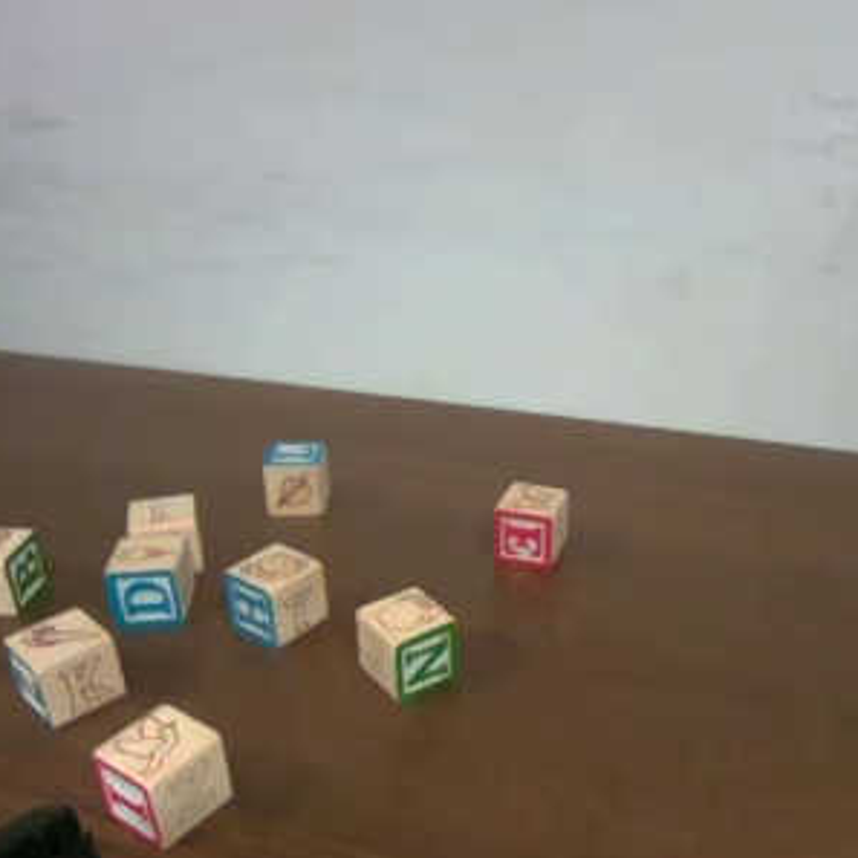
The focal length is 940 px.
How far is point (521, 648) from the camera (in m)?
0.413
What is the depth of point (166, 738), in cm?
31.3
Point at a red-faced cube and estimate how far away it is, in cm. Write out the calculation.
Position in the image: (530, 509)
Edge pixels: (531, 483), (531, 564)
Span in pixels = 564 - 483 = 81 px
Actual span ~ 4.1 cm
Depth = focal length * actual span / span in pixels = 940 * 4.1 / 81 = 47.6 cm
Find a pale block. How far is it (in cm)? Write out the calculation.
Position in the image: (166, 778)
Edge pixels: (111, 811), (220, 739)
Span in pixels = sqrt((220 - 111)**2 + (811 - 739)**2) = 131 px
Actual span ~ 4.3 cm
Depth = focal length * actual span / span in pixels = 940 * 4.3 / 131 = 30.9 cm
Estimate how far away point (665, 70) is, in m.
0.527
